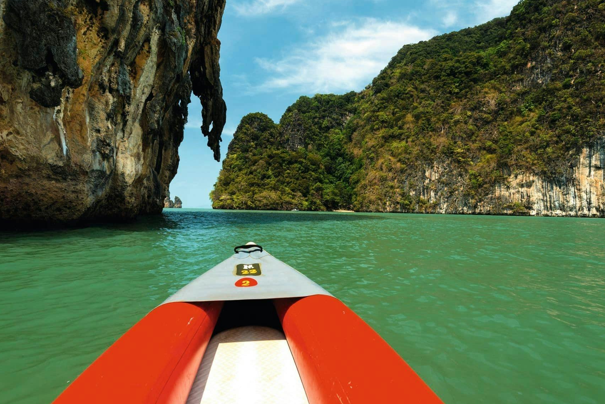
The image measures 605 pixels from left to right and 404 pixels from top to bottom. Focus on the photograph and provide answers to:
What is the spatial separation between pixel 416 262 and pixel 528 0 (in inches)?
3554

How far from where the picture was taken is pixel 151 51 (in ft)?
46.9

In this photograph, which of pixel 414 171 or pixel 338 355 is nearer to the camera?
pixel 338 355

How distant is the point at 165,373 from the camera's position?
1612mm

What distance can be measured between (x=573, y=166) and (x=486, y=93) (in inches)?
991

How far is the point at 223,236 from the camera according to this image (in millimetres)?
13243

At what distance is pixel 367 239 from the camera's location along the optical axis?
12569 mm

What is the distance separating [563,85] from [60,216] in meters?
70.0

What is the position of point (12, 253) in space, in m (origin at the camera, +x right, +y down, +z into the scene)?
(-6.89, 1.23, 7.20)

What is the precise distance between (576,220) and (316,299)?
133ft

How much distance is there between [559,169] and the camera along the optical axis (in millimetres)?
47039

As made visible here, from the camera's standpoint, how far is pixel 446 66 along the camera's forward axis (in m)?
72.2

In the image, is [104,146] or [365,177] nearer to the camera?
[104,146]

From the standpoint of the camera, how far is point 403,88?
77.6 meters

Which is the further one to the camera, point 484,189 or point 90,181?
point 484,189

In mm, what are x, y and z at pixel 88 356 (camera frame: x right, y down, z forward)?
(-1976, 1432, 2796)

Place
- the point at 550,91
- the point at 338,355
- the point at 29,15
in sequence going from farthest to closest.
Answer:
1. the point at 550,91
2. the point at 29,15
3. the point at 338,355

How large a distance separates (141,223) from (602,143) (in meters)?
59.7

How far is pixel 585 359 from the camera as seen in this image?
2970mm

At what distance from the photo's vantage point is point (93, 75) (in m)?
11.4

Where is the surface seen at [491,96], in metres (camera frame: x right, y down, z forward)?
(39.03, -21.76, 62.45)

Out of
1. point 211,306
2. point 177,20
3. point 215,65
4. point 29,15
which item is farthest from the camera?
point 215,65

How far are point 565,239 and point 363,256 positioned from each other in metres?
10.6
